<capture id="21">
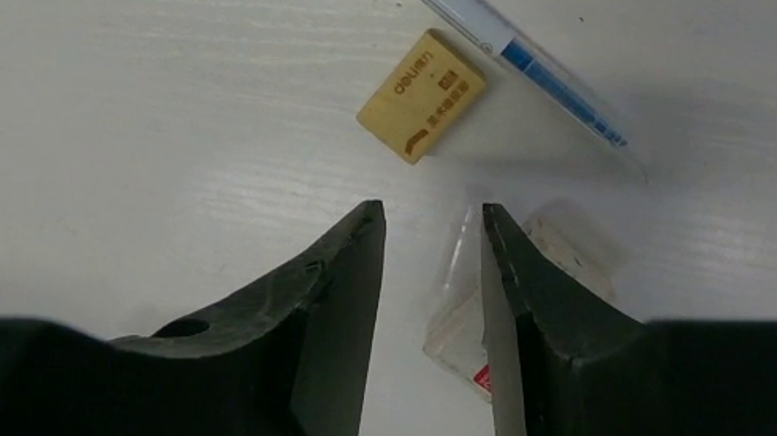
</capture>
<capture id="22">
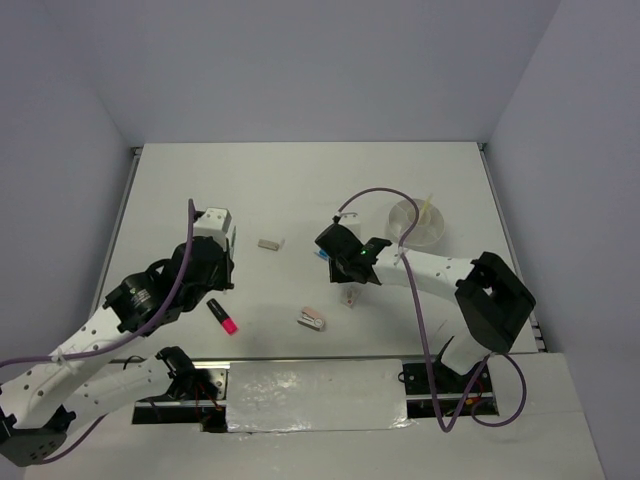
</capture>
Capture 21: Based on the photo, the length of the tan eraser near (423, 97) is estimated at 33 mm.
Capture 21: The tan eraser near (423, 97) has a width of 22 mm.
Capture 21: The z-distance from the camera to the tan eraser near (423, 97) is 171 mm.
